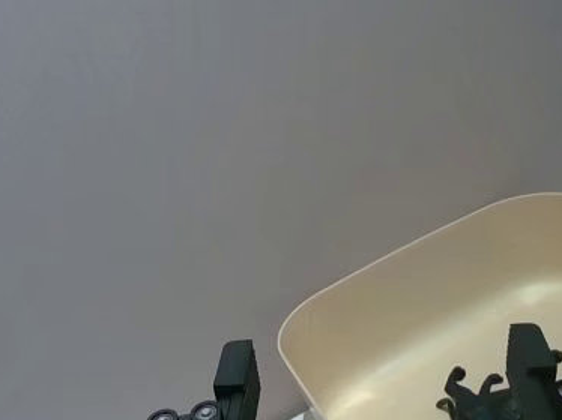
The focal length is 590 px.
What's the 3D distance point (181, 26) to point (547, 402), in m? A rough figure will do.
0.28
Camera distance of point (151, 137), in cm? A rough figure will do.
35
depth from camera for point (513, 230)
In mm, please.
443
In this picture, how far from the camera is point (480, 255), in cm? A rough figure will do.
44
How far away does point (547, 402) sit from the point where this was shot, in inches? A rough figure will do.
6
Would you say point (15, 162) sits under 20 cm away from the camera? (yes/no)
No
